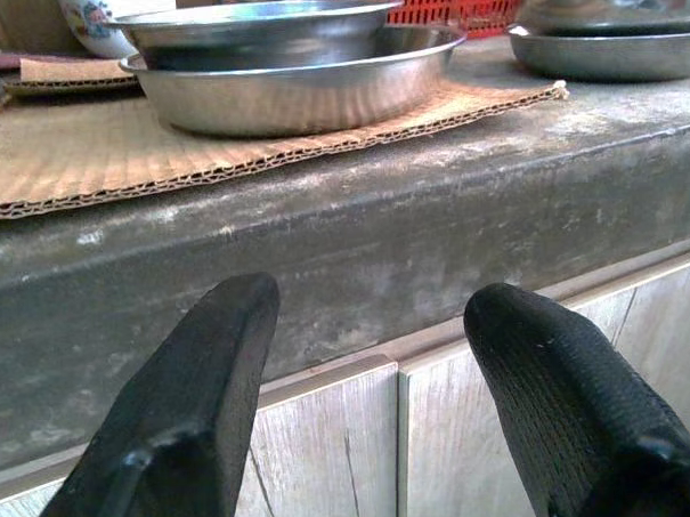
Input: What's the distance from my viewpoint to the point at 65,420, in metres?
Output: About 0.169 metres
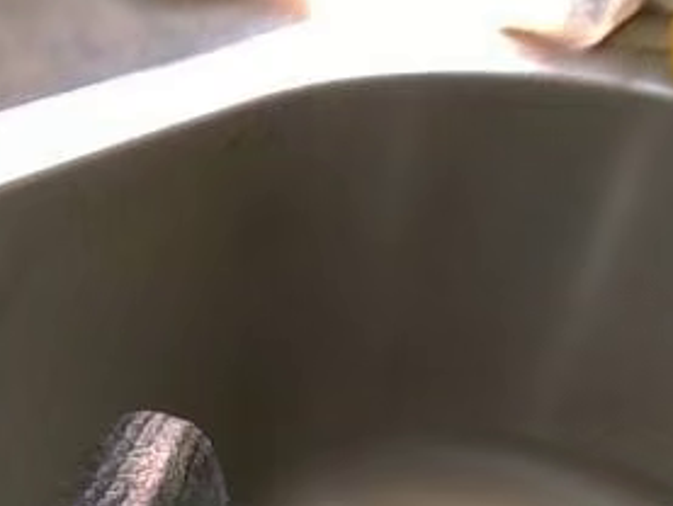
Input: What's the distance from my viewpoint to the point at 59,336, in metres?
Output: About 0.281 metres
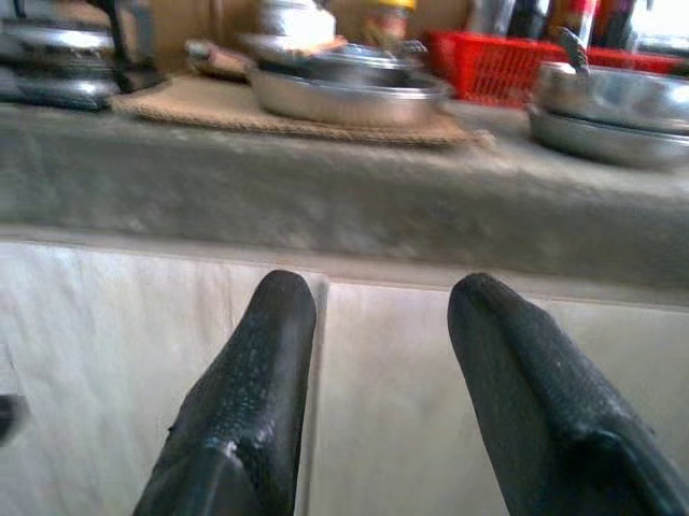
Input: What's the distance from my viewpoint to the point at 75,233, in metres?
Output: About 0.342 metres
